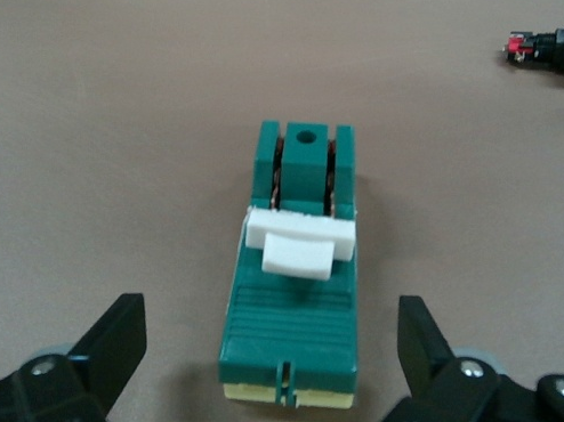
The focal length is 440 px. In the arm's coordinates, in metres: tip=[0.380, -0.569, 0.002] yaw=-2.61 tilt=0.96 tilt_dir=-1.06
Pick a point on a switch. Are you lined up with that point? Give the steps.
Switch: at (296, 270)
Where the gripper would land if lowered straight down: (271, 321)
Offset right in the picture ≈ 0.008 m
Offset up in the picture ≈ 0.000 m
Picture right, in the arm's axes = (cos(yaw), sin(yaw)) = (cos(-2.61), sin(-2.61)) = (-0.862, -0.507)
Picture up, in the arm's axes = (-sin(yaw), cos(yaw)) = (0.507, -0.862)
Move = offset right × picture right + offset up × picture up = 0.008 × (-0.862, -0.507) + 0.000 × (0.507, -0.862) = (-0.007, -0.004) m
Target = tip + move = (0.380, -0.569) + (-0.007, -0.004) = (0.373, -0.573) m
Length of the move = √((-0.007)² + (-0.004)²) = 0.008 m
Lined up (within 0.02 m)? 0.008 < 0.02, so yes
